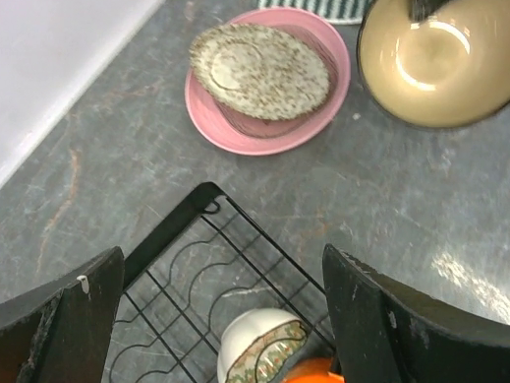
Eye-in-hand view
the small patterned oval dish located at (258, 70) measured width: 4.5 inches
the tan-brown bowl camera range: 12.8 inches
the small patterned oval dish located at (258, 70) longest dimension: 6.9 inches
